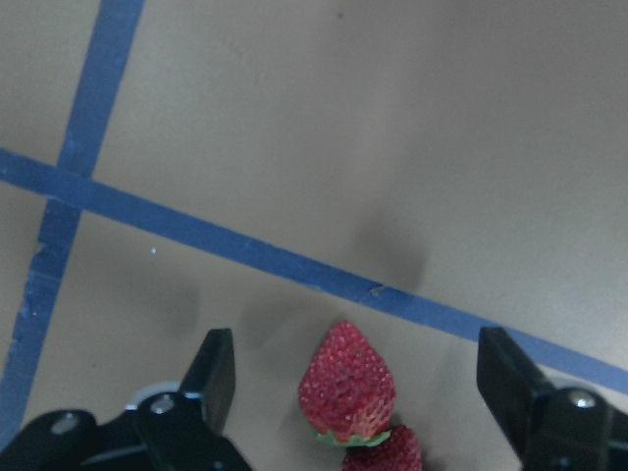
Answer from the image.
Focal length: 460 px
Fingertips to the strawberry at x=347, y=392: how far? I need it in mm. 19 mm
